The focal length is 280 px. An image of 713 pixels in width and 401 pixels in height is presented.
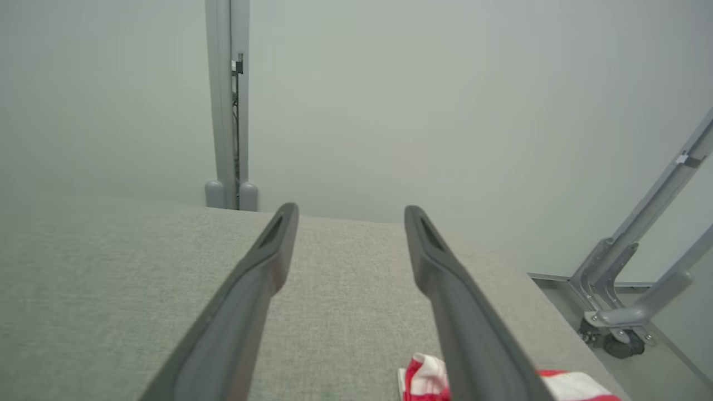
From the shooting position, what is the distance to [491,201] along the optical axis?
0.65m

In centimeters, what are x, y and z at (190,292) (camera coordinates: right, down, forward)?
(-13.5, 7.8, 22.0)

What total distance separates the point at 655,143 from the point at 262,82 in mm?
868

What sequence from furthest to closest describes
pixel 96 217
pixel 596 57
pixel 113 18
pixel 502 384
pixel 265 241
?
1. pixel 596 57
2. pixel 113 18
3. pixel 96 217
4. pixel 265 241
5. pixel 502 384

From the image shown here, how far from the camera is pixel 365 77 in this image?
0.50 m

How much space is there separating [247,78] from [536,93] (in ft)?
1.82

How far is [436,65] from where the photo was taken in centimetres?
49.8

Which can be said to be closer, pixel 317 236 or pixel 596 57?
pixel 317 236

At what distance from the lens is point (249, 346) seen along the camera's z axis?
6.5cm

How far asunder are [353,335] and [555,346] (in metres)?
0.19

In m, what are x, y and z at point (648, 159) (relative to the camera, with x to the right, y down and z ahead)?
(0.698, -0.091, 0.611)

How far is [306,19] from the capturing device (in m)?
0.46

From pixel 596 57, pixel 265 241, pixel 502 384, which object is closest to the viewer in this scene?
pixel 502 384

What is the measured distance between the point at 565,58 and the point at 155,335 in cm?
70.9

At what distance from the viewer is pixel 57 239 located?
24.7cm

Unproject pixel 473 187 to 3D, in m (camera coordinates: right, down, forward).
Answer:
(0.274, -0.023, 0.625)

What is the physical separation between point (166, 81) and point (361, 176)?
0.41 m

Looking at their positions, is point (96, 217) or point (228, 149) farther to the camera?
point (228, 149)

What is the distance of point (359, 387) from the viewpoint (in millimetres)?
180

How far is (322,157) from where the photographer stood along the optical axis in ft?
1.90

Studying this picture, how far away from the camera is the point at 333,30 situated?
466 mm

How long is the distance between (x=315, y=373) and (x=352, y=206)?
471 millimetres
